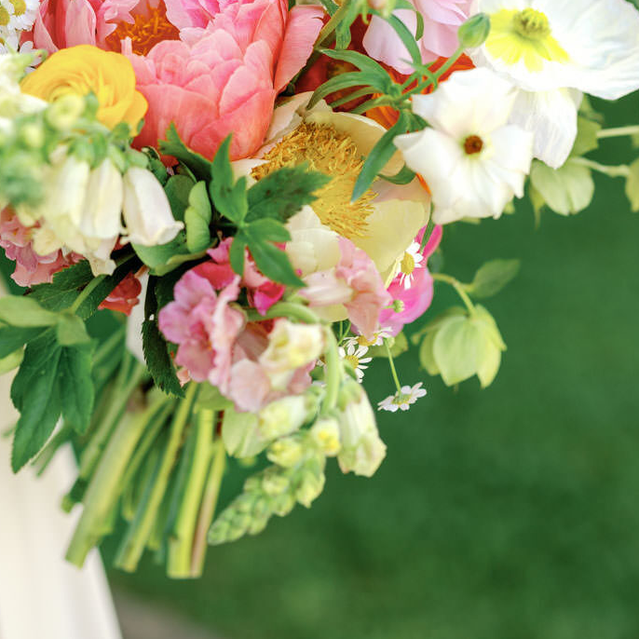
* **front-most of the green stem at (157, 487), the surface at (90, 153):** surface at (90, 153)
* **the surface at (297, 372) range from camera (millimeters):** 467
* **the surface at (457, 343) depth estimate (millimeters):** 587
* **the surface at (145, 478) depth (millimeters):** 722
